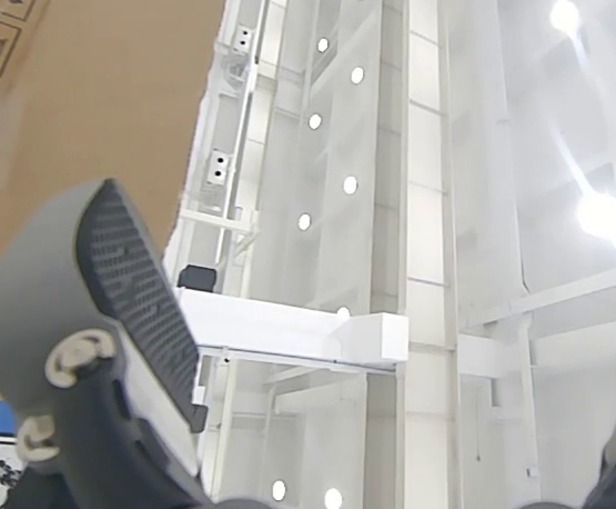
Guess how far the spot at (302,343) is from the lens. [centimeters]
Approximately 465.2 cm.
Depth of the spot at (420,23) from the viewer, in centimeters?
Roughly 517.1 cm.
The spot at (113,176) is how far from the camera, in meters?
Somewhere near 0.237 m.
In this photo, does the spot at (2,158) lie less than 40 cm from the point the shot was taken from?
yes
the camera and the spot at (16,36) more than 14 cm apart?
yes
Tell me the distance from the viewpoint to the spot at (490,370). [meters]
About 4.669 m.
